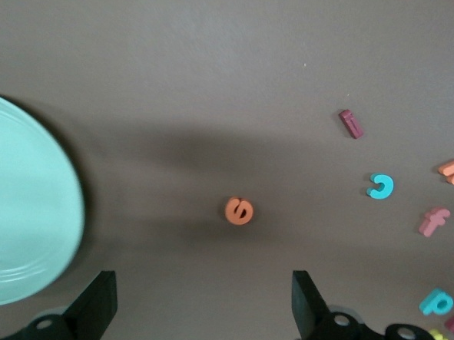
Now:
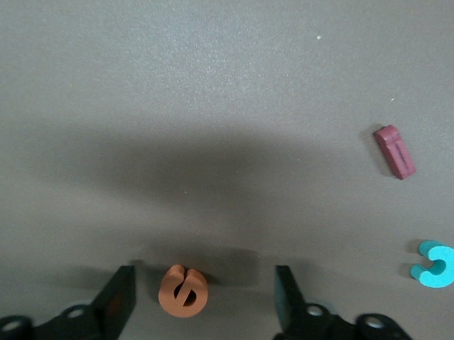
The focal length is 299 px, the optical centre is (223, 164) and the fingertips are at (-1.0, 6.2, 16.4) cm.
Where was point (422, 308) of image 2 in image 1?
[375, 212]
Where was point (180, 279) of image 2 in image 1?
[238, 203]
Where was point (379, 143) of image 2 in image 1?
[342, 119]
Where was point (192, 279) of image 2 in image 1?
[244, 203]
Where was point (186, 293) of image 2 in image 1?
[241, 210]
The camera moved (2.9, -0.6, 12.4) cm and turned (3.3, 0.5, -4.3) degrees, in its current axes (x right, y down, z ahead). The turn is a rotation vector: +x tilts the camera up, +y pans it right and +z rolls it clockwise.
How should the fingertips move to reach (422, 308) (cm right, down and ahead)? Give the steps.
In image 1: (375, 212)
Lens distortion: small
Corrected for the turn = (375, 212) rotated by (-3.3, -0.5, 4.3) degrees = (369, 241)
Parallax in y = 241 - 308 = -67 px
Pixels from centre = 241 - 164 = 77 px
Depth = (focal length * move down - pixels from centre * move ahead) / parallax = (299 * (-0.6) - 77 * 12.4) / (-67) = (-179.4 - 954.8) / (-67) = -1134.2 / (-67) = 16.9 cm
Right of the camera: about 11.4 cm
Down from the camera: about 8.2 cm
From the fingertips = (right, down, depth) - fingertips = (11.4, 8.2, 16.9) - (-1.0, 6.2, 16.4) = (12.4, 2.0, 0.5) cm
Between the fingers? no
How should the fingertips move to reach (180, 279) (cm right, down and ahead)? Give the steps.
In image 1: (238, 203)
Lens distortion: small
Corrected for the turn = (238, 203) rotated by (-3.3, -0.5, 4.3) degrees = (232, 222)
Parallax in y = 222 - 279 = -57 px
Pixels from centre = 222 - 164 = 58 px
Depth = (focal length * move down - pixels from centre * move ahead) / parallax = (299 * (-0.6) - 58 * 12.4) / (-57) = (-179.4 - 719.2) / (-57) = -898.6 / (-57) = 15.8 cm
Right of the camera = (x - centre x) * depth / focal length = (180 - 223) * 15.8 / 299 = -2.3 cm
Down from the camera = (y - centre y) * depth / focal length = (279 - 164) * 15.8 / 299 = 6.1 cm
From the fingertips = (right, down, depth) - fingertips = (-2.3, 6.1, 15.8) - (-1.0, 6.2, 16.4) = (-1.3, -0.1, -0.6) cm
Between the fingers? yes
